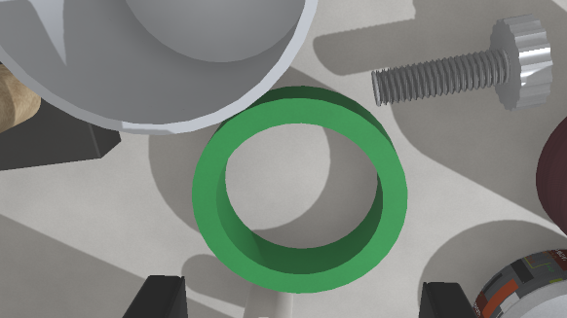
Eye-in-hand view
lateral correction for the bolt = right
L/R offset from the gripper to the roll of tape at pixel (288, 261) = 0.9 cm left
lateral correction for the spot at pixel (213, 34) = 4.1 cm left
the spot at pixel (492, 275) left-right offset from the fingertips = 9.7 cm right
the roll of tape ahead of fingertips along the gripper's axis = 9.7 cm
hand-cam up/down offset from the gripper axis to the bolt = 5.3 cm up
